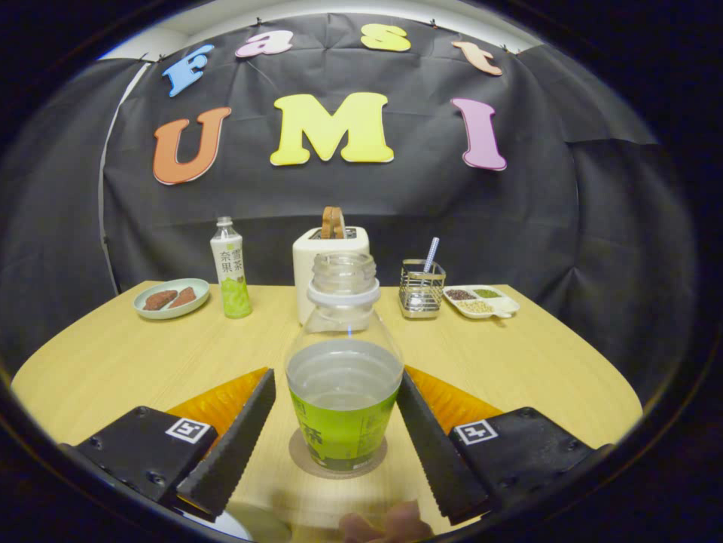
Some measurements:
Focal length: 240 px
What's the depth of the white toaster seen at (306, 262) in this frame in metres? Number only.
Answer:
0.347
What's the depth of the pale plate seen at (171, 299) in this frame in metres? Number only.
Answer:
0.438
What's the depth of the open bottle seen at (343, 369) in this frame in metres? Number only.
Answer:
0.104
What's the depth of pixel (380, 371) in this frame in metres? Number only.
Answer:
0.108
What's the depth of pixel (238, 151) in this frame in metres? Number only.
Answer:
0.537
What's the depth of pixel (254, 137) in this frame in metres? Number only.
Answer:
0.531
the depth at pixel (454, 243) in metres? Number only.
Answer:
0.663
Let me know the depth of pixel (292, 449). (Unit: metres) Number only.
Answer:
0.165
